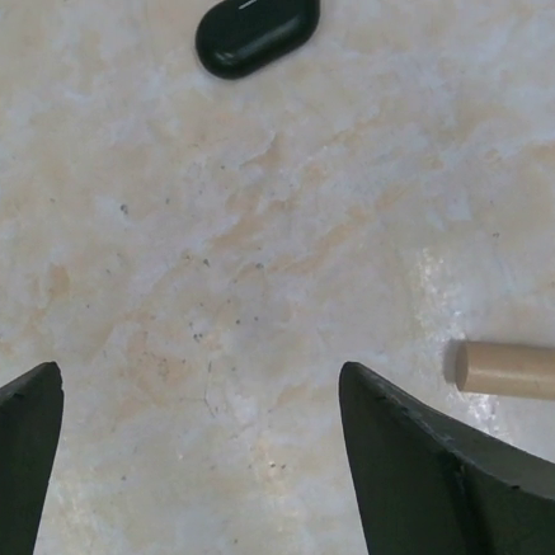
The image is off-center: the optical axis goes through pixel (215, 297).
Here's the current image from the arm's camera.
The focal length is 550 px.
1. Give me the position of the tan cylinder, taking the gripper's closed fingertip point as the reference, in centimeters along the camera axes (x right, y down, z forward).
(14.6, 1.4, 10.6)
